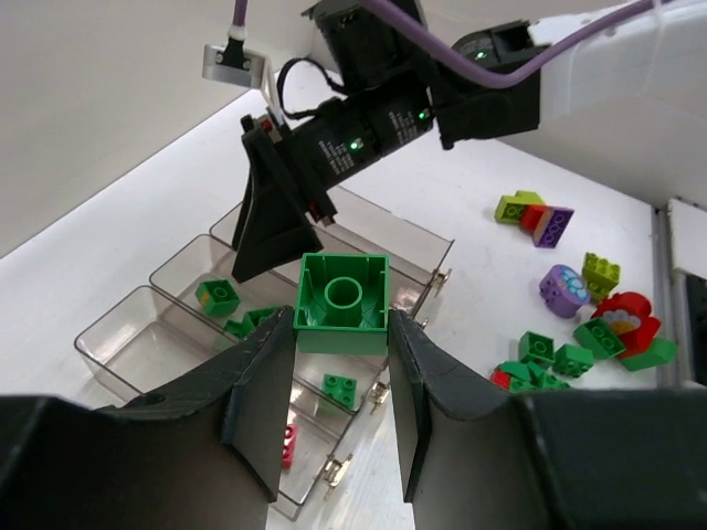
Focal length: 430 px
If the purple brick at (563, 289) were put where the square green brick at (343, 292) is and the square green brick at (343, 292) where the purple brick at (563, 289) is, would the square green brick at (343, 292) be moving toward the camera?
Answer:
no
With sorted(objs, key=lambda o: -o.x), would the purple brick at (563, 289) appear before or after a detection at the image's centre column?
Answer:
before
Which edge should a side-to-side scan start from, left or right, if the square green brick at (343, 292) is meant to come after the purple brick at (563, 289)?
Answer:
right
